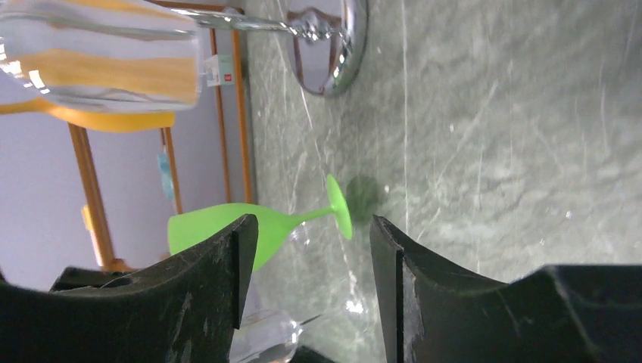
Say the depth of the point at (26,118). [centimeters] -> 73.7 centimeters
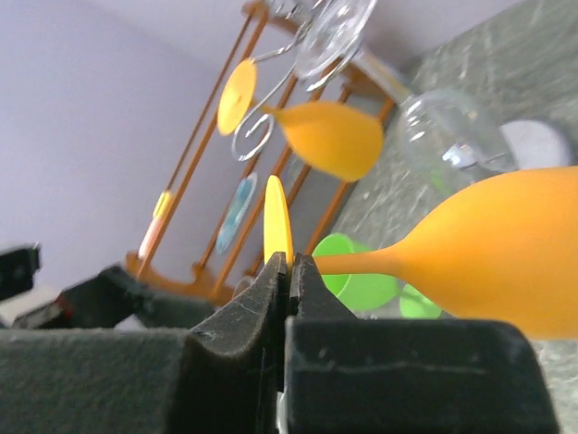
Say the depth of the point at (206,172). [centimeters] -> 93.8 centimeters
